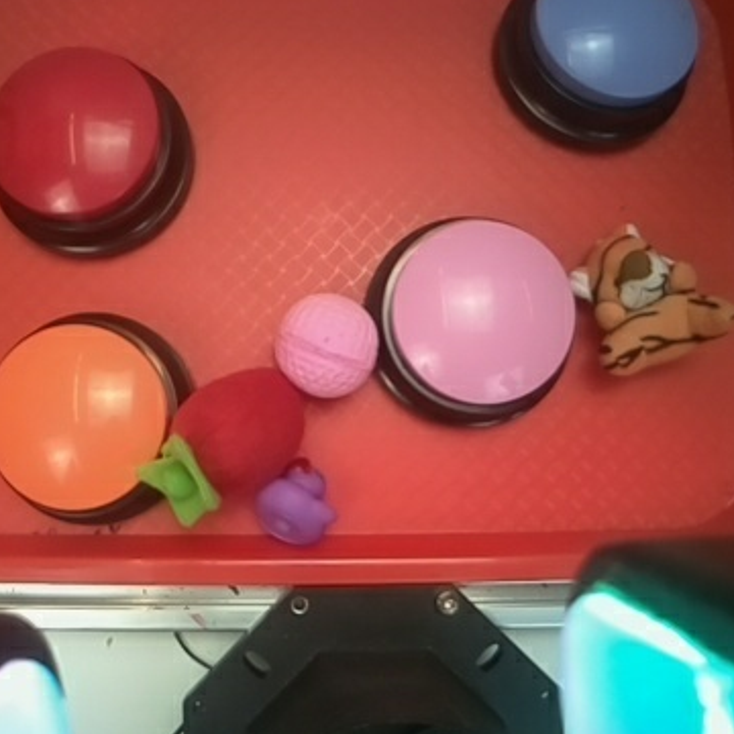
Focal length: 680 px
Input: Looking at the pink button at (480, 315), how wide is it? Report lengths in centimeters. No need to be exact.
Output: I'd estimate 7 centimeters.
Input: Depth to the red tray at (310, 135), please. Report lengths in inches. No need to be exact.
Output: The camera is 12 inches from the red tray at (310, 135).
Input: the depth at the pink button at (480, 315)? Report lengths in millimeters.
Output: The depth is 255 millimeters.
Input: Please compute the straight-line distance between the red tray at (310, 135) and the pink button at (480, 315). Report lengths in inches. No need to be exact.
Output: About 5 inches, straight-line.
